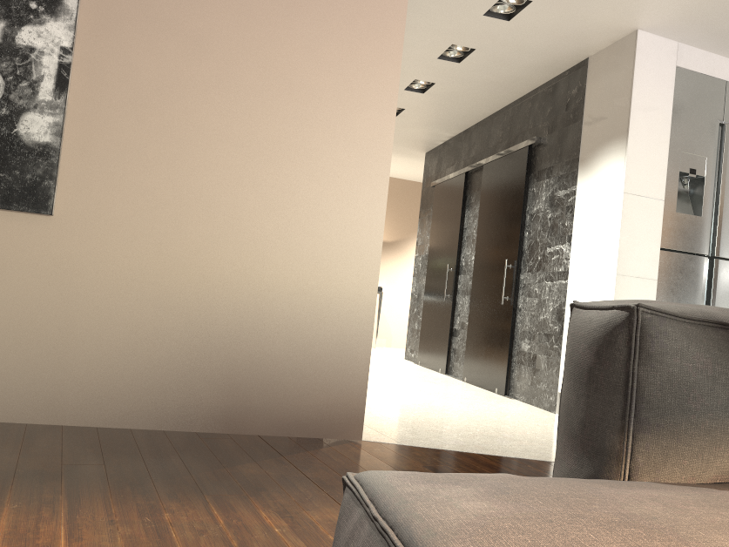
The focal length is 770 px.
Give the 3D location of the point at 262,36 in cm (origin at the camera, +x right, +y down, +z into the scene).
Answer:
(-45, -106, 348)

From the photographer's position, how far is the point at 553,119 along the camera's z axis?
5.72 meters

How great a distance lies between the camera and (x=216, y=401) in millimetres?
3414

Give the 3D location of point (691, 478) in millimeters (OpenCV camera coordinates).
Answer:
(548, 345, 1245)

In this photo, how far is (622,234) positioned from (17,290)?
10.8 feet

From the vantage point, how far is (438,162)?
8657mm

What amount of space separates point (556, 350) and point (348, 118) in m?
2.54

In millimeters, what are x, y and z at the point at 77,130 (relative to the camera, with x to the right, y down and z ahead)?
(-1191, -598, 3320)

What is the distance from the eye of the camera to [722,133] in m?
4.93

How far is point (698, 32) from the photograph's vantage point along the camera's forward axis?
4567 mm

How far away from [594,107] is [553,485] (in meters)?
4.49

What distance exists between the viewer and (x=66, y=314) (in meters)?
3.30

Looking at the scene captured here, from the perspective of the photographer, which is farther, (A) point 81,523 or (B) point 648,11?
(B) point 648,11

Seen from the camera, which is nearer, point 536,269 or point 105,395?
point 105,395

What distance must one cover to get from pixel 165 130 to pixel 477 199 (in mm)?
4282

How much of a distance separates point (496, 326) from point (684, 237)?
1.90 m

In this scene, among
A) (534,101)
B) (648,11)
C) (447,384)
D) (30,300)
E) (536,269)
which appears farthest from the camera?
(447,384)

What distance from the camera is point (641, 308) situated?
128cm

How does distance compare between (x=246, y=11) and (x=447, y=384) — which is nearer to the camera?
(x=246, y=11)

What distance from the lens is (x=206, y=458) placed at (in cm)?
289

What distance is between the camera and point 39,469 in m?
2.54

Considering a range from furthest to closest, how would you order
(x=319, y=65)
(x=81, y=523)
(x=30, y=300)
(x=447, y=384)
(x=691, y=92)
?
(x=447, y=384)
(x=691, y=92)
(x=319, y=65)
(x=30, y=300)
(x=81, y=523)

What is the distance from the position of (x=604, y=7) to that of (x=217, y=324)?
2888 mm
